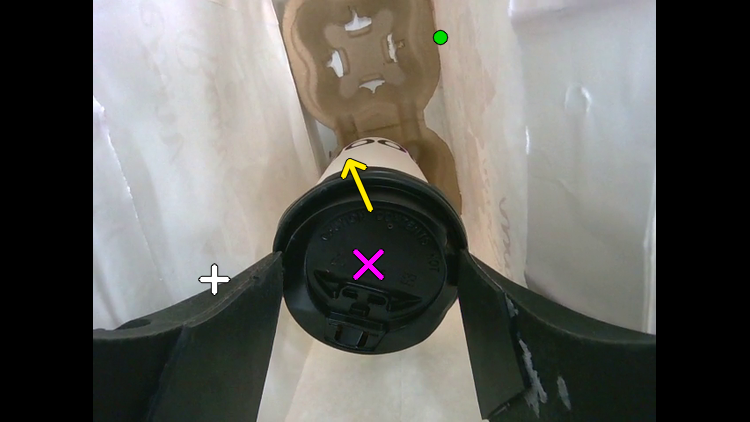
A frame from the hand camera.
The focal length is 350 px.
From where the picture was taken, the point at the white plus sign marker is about 15 centimetres away.
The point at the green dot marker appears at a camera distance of 22 centimetres.
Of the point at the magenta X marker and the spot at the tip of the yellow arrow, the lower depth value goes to the point at the magenta X marker.
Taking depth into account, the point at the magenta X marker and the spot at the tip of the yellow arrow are 5 centimetres apart.
